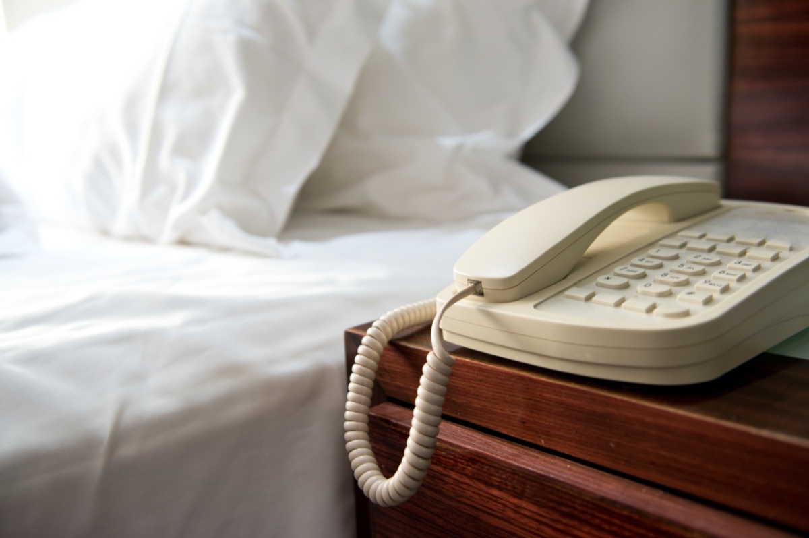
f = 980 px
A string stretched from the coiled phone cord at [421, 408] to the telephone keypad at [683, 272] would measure 148 mm.
